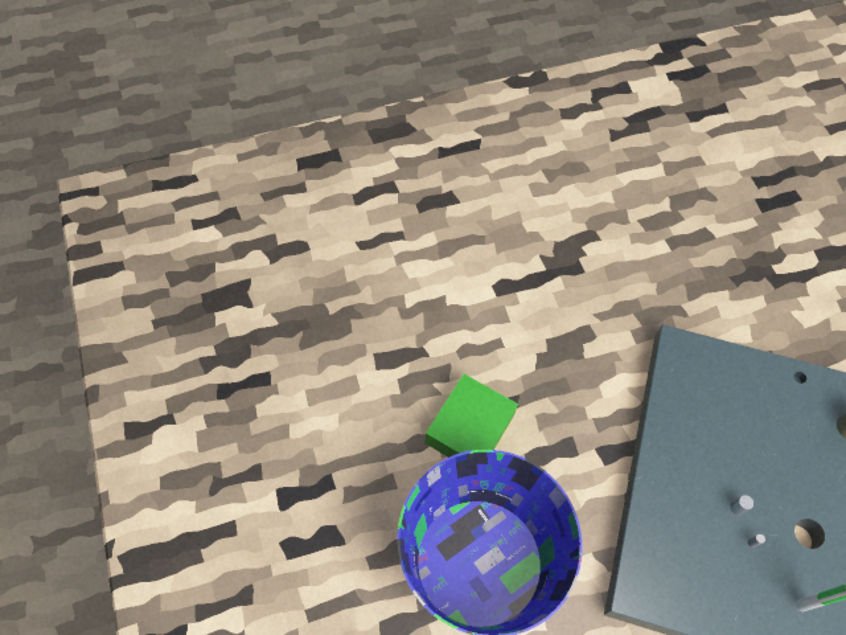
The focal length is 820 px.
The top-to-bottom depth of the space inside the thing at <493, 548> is 6 cm.
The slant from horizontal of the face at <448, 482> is 81°.
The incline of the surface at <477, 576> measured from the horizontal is 0°.
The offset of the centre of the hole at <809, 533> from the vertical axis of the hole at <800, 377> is 9 cm.
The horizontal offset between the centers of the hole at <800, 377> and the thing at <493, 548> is 22 cm.
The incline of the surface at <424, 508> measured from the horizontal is 81°.
